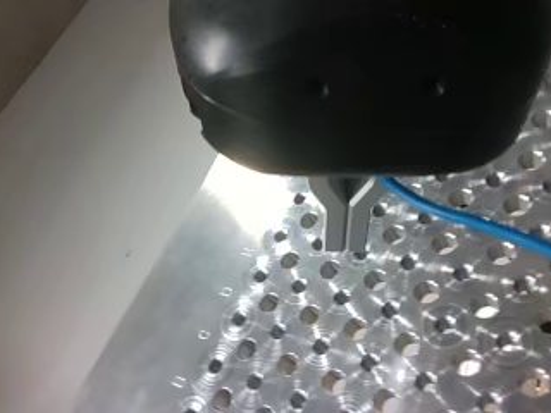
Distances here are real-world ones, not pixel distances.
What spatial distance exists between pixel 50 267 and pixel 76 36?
1247 mm

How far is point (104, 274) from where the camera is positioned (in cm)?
134.5

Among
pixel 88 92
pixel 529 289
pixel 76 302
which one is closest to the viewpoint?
pixel 529 289

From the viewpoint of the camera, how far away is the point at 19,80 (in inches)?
89.84

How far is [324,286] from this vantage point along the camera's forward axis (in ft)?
0.666

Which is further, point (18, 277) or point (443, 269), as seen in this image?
point (18, 277)

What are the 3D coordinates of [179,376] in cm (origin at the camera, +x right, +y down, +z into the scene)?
(-3.8, 6.8, 21.2)

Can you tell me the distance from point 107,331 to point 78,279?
222 mm

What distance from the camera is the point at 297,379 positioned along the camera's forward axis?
187 mm

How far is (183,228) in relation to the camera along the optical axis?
26.1cm

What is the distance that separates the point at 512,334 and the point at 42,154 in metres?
1.930

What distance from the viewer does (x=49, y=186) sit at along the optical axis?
5.648 ft

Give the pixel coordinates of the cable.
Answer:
(527, 246)

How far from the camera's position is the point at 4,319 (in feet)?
4.689

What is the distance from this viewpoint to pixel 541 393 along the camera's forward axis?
5.82 inches

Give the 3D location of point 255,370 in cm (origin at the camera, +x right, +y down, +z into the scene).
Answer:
(-0.7, 6.2, 19.6)

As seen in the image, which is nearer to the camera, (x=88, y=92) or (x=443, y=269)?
(x=443, y=269)

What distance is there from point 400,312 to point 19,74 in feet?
8.022
